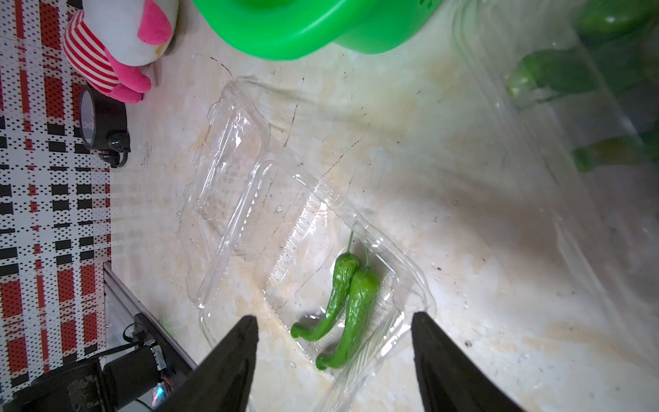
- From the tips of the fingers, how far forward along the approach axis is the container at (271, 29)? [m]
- 0.042 m.
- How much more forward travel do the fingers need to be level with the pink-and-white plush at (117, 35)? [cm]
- 24.2 cm.
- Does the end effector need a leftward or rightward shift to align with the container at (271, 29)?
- Left.
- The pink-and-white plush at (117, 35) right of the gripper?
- No.
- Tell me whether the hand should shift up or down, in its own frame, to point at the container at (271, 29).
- Up.
